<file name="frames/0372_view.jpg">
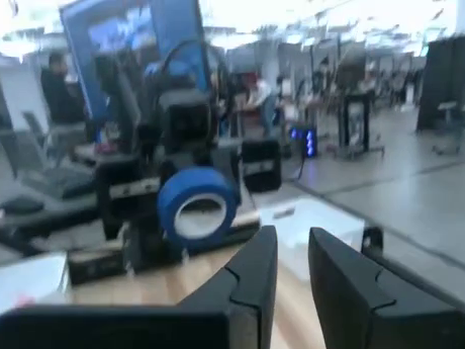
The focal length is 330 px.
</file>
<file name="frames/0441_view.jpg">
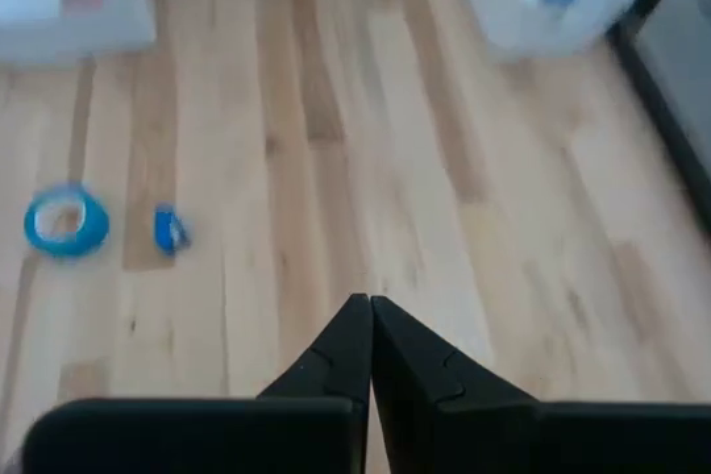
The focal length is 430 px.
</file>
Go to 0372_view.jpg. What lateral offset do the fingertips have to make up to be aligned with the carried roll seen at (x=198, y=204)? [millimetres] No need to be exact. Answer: It's 61 mm left.
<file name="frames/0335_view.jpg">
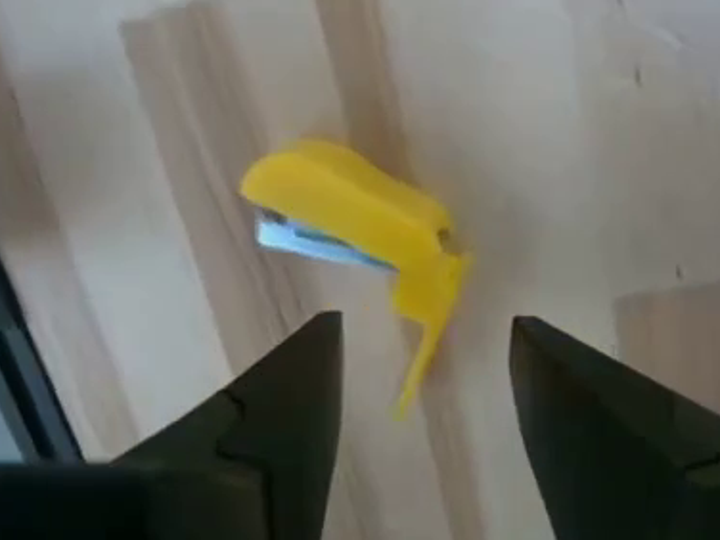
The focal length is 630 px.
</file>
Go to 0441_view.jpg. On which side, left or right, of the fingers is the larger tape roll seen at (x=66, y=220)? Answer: The answer is left.
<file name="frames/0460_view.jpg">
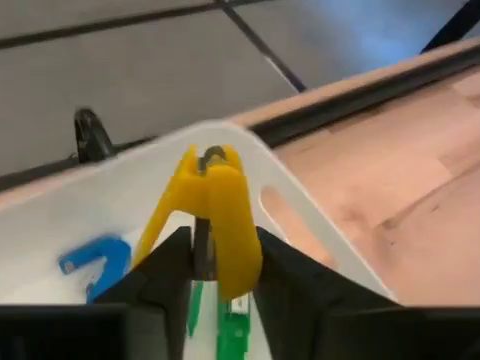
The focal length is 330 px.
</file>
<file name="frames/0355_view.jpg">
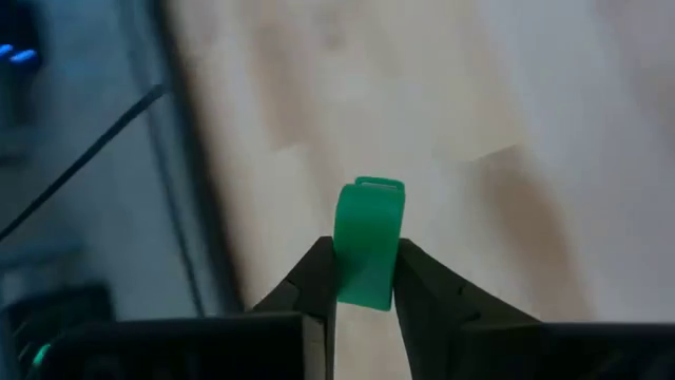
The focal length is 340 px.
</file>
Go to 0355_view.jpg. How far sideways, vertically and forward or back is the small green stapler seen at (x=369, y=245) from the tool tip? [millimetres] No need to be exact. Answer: 2 mm left, 11 mm up and 15 mm back, relative to the hand.
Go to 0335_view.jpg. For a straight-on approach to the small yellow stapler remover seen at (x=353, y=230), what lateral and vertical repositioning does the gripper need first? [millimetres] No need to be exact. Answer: 14 mm left and 16 mm up, then it's aligned.
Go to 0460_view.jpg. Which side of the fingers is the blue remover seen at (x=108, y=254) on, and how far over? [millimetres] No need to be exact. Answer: That's 59 mm left.
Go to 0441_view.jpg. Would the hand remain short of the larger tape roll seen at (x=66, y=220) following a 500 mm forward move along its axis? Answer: no
